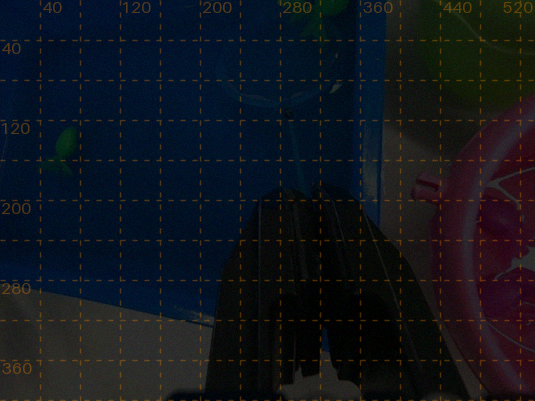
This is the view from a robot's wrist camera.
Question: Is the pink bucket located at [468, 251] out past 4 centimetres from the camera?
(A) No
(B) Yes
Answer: B

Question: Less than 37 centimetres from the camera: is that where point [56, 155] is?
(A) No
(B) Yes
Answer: B

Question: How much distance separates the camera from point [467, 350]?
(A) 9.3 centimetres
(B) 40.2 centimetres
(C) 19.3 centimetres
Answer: A

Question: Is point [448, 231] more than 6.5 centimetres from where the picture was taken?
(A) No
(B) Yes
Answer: B

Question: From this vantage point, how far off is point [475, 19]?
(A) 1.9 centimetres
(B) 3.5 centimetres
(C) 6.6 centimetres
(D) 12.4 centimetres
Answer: D

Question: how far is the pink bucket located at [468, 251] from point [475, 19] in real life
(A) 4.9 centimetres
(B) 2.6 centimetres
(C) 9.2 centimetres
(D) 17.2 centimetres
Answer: C

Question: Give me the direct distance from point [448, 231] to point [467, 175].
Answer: 1.9 centimetres

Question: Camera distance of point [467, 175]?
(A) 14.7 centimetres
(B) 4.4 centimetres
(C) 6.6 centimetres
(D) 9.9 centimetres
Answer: D

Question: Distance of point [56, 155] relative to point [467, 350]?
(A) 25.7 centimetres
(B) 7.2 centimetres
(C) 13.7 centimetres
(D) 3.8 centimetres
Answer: A

